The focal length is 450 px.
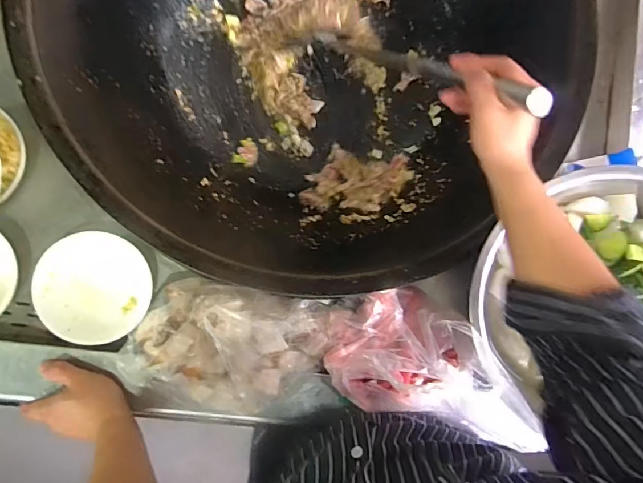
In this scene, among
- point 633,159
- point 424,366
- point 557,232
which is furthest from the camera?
point 633,159

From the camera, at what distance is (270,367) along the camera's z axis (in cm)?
59.6

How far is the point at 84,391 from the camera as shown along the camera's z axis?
1.831 ft

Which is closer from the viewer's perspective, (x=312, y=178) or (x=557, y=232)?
(x=557, y=232)

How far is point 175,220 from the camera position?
0.629 metres

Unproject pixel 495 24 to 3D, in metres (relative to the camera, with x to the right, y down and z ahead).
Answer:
(0.308, -0.385, 0.792)

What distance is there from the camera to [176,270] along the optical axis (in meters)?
0.653

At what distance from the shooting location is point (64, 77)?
618 mm

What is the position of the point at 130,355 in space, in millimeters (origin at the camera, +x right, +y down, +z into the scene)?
(-250, 150, 586)

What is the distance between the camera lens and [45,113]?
1.883 ft

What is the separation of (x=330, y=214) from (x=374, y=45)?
36.6 centimetres

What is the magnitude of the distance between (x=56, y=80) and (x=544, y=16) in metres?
0.742

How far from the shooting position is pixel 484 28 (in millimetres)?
808

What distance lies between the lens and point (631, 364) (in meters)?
0.356

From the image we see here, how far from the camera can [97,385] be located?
56.0 centimetres

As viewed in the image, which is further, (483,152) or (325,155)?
(325,155)

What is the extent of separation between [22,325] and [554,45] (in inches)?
35.65

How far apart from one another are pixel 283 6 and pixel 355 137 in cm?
29.1

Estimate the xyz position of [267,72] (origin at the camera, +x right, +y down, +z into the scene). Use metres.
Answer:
(-0.105, -0.326, 0.863)

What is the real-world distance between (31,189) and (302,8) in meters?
0.579

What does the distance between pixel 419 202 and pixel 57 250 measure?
0.555 meters

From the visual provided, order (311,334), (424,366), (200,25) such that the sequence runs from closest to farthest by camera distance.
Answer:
(424,366) → (311,334) → (200,25)

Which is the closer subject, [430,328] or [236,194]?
[430,328]
